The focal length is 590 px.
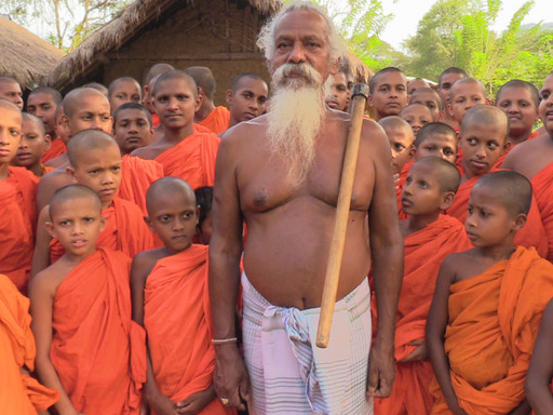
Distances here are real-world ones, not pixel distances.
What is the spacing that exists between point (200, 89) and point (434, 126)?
9.38 feet

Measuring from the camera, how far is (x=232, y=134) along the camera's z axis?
2650 millimetres

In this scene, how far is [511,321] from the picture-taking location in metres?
2.84

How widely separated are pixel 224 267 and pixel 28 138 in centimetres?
251

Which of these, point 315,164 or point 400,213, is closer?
point 315,164

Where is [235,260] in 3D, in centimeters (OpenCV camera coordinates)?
(-19, 25, 272)

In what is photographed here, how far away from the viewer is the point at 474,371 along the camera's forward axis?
2.87 metres

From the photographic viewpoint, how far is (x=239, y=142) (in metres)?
2.63

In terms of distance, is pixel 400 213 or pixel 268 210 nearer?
pixel 268 210

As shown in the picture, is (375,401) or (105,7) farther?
(105,7)

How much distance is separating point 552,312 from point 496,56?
19710 mm

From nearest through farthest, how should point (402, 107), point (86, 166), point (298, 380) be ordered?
point (298, 380) < point (86, 166) < point (402, 107)

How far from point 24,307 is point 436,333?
2113mm

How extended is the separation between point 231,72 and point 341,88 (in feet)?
15.7

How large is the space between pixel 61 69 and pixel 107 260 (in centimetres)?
704

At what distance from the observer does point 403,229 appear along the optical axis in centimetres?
358

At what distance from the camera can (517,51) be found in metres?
20.6

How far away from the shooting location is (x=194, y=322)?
3111 mm

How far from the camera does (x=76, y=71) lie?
943cm

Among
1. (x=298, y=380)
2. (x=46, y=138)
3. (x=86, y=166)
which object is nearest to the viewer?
(x=298, y=380)

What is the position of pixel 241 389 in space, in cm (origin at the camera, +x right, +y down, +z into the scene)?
(-16, 82, 264)

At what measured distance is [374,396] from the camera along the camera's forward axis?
260 centimetres

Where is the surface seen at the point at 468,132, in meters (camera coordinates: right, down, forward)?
(1.27, -0.50, 3.82)
